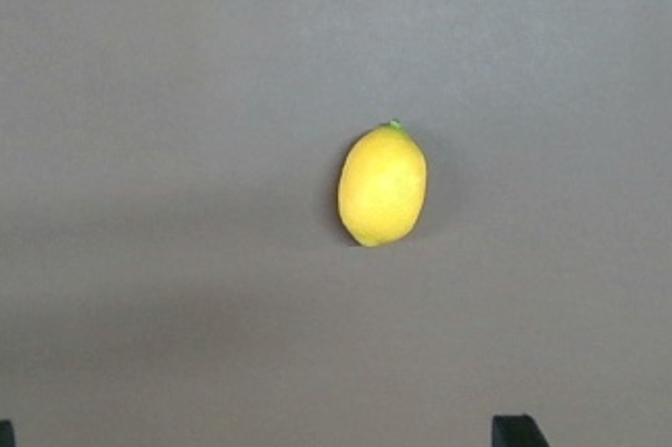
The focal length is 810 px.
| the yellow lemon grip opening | 5.9cm |
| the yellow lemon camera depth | 56.8cm |
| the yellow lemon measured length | 8.4cm |
